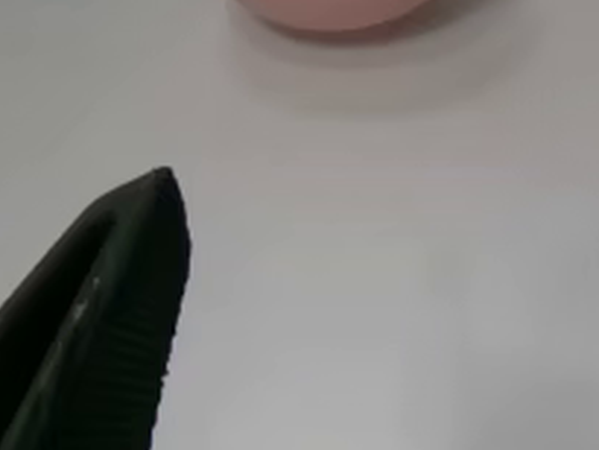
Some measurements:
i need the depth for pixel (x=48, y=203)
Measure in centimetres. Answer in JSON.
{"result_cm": 40.9}
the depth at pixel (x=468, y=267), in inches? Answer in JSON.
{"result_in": 13.5}
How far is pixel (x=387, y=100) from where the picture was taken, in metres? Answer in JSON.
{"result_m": 0.418}
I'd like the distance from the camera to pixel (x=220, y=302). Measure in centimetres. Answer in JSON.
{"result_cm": 35.3}
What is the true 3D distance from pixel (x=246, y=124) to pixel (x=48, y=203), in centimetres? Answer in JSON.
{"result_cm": 8.8}
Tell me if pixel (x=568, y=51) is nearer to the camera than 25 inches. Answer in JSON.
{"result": true}
